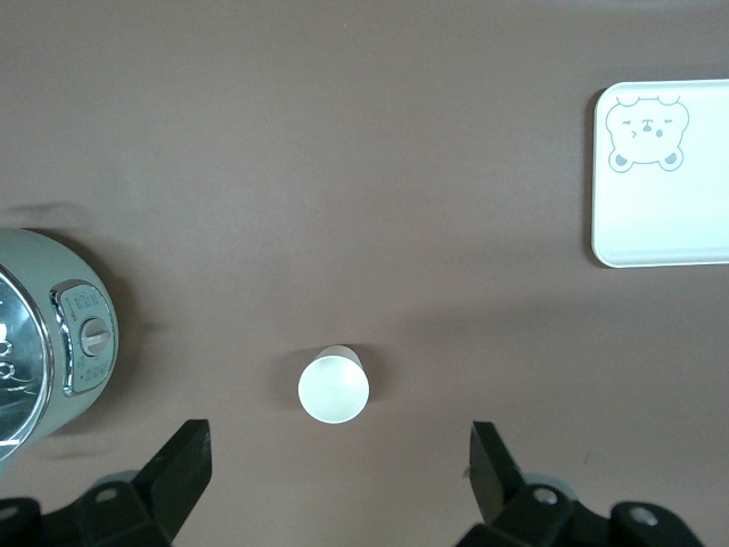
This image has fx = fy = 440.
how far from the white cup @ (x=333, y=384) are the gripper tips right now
approx. 32 cm

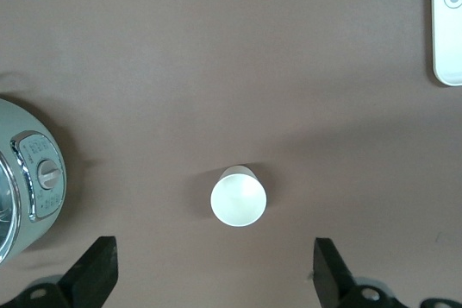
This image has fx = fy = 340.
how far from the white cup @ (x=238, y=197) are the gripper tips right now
approx. 30 cm

